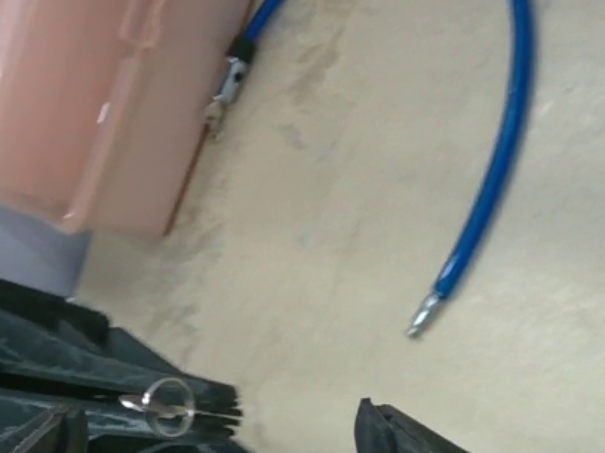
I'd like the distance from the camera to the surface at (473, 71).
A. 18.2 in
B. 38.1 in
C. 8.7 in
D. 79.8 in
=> A
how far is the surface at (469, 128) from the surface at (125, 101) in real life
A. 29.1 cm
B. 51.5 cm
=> A
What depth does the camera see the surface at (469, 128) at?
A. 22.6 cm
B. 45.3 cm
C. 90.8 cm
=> B
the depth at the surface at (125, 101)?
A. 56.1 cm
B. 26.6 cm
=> A
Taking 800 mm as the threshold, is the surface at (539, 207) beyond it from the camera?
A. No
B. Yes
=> A
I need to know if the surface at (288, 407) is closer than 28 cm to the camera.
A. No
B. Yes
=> A
